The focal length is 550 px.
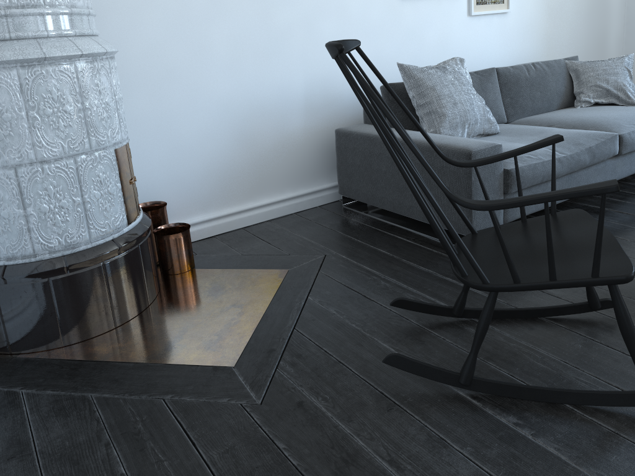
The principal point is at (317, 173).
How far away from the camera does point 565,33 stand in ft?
14.8

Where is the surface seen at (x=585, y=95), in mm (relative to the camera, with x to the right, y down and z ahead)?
(1876, -544, 3819)

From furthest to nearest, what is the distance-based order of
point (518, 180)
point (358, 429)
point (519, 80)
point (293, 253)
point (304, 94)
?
1. point (519, 80)
2. point (304, 94)
3. point (293, 253)
4. point (518, 180)
5. point (358, 429)

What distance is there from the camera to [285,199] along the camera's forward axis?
10.6 ft

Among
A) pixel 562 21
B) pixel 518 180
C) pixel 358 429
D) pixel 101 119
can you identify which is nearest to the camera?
pixel 358 429

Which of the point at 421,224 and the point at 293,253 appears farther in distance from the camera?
the point at 421,224

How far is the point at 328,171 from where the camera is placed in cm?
339

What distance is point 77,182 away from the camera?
194cm

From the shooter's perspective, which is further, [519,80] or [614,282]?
[519,80]

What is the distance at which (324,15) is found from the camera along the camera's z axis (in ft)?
10.5

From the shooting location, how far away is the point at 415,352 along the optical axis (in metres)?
1.78

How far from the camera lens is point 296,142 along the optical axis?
3229 mm

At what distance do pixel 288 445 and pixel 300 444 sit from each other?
3 cm

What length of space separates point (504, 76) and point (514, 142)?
0.86 m

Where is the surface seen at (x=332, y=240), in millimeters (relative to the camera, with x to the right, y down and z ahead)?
(78, 345, 2798)

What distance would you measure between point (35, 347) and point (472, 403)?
151cm

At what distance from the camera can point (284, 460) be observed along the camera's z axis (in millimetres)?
1366

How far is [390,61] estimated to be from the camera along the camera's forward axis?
353 cm

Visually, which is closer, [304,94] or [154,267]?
[154,267]

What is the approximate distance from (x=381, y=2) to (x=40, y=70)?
2196 millimetres

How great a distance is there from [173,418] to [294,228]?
154cm

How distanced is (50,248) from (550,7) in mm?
4038

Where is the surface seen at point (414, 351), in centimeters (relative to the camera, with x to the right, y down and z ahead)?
(32, 58, 178)
